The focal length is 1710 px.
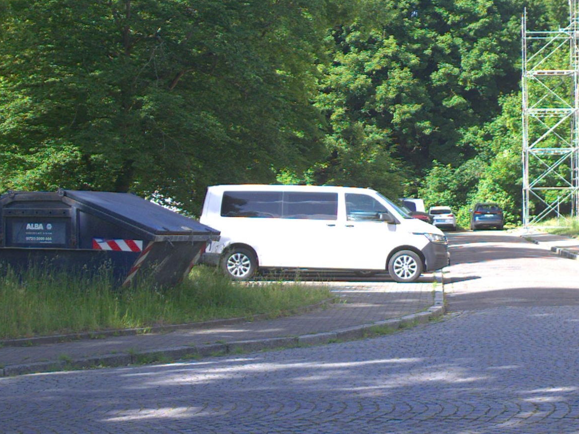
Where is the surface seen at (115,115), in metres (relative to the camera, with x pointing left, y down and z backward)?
(5.73, -3.31, -56.63)

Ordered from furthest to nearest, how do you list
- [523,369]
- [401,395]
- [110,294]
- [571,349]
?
[110,294], [571,349], [523,369], [401,395]

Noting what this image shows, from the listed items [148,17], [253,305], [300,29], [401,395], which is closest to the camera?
[401,395]

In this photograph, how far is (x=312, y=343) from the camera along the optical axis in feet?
65.1

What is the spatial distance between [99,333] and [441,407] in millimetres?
8122

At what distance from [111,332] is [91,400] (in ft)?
21.7

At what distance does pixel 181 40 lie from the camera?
50895 mm

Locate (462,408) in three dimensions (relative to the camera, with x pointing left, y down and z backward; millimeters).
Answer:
(-1228, 1355, -12123)

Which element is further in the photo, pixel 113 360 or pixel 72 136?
pixel 72 136

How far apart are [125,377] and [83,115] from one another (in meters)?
40.0

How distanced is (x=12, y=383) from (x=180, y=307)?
5.70m

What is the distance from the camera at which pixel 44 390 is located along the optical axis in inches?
572

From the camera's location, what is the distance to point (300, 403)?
41.2 feet

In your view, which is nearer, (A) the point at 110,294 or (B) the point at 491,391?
(B) the point at 491,391

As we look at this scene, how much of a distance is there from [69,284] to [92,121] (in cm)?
3394

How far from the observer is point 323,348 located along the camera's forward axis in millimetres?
18899

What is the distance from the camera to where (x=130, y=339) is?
64.8 ft

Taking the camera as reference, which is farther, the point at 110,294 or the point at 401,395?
the point at 110,294

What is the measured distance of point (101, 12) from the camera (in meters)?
49.0

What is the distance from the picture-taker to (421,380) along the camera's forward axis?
47.5 feet

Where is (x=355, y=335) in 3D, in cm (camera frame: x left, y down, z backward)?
(-81, 145, -2097)

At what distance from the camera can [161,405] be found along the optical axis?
12.7 meters

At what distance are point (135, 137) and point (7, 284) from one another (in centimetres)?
2946
